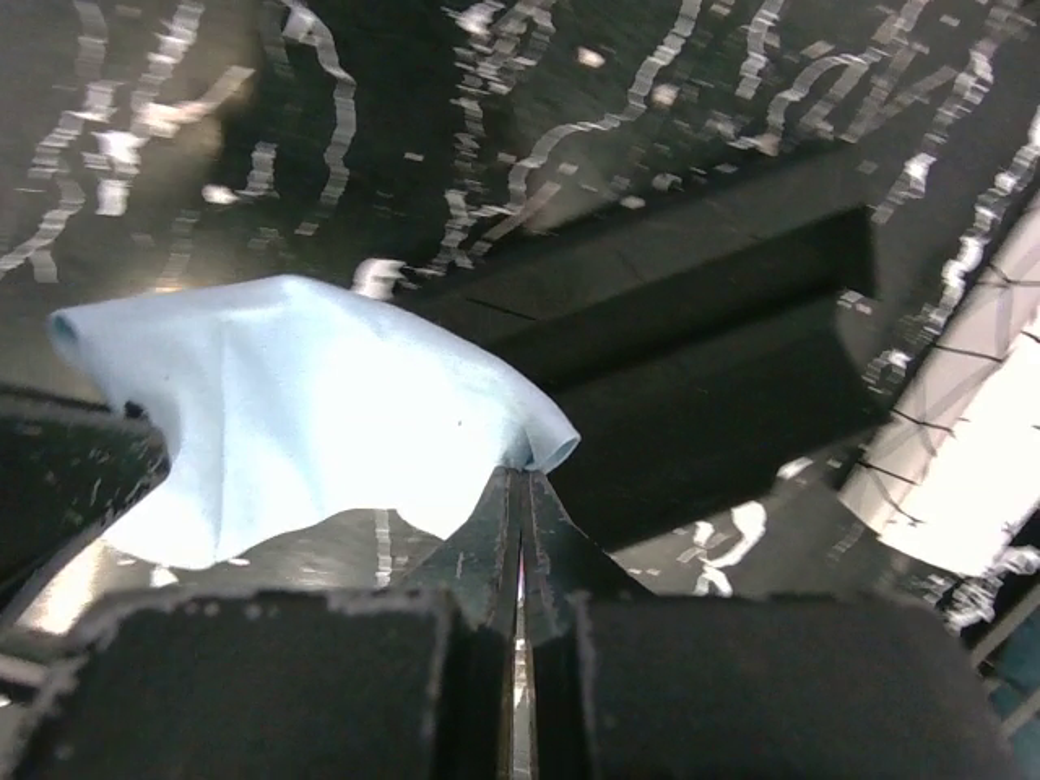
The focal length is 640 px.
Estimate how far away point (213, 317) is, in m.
0.137
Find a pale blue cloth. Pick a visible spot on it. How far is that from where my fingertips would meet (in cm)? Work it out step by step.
Where the fingertips would meet: pixel (518, 480), depth ≈ 14.9 cm
Pale blue cloth: pixel (304, 398), depth ≈ 14.6 cm
Forward = object depth - fingertip depth = 14.6 - 14.9 = -0.3 cm
Right of the fingertips ≈ -4.9 cm
Down from the fingertips ≈ -1.9 cm
Straight-line distance = √(forward² + right² + down²) = √((-0.3)² + (-4.9)² + (-1.9)²) = 5.3 cm
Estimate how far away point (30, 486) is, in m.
0.100
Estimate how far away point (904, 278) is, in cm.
23.9
